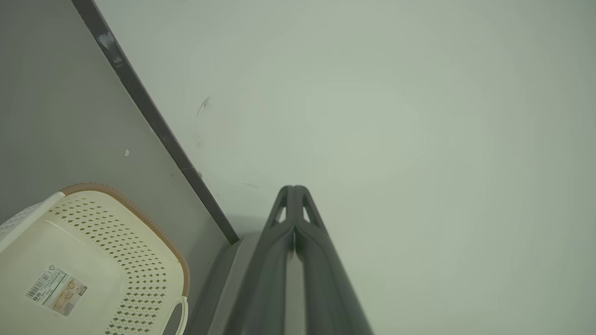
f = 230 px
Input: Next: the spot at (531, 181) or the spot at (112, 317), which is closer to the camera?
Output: the spot at (112, 317)
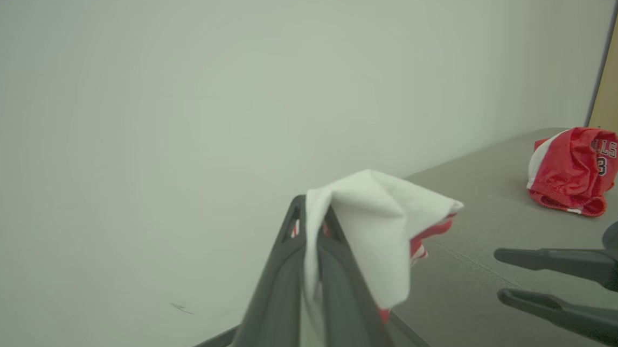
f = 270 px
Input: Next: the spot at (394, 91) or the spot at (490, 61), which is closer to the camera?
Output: the spot at (394, 91)
